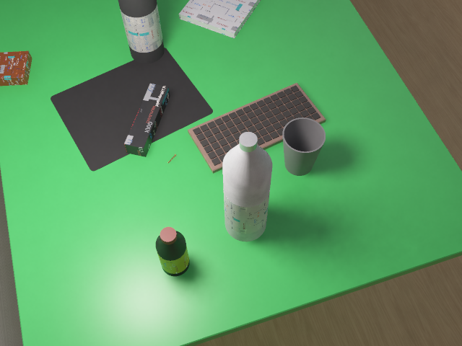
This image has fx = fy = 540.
Check: the keyboard seen at <254, 120> nearer than 3 metres to camera?
(A) Yes
(B) No

A

From the camera, how far is pixel <304, 129>?
(A) 2.35 metres
(B) 1.17 metres
(C) 0.58 metres

B

How far away does the cup seen at <302, 140> sit from the point where this was shot?
(A) 0.83 metres
(B) 1.74 metres
(C) 2.52 metres
(D) 1.20 metres

D

